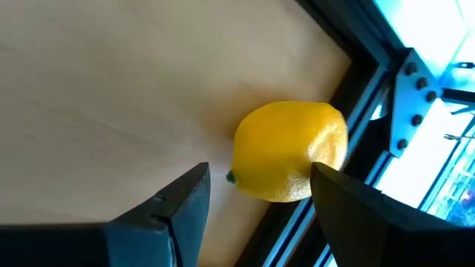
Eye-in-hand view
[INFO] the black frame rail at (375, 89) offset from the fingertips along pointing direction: 2.2 inches
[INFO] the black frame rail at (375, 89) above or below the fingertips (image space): above
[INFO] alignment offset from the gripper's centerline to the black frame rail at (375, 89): right 3.0 inches, up 1.1 inches
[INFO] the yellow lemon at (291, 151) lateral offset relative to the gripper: right 0.5 inches
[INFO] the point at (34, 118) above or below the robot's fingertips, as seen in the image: above
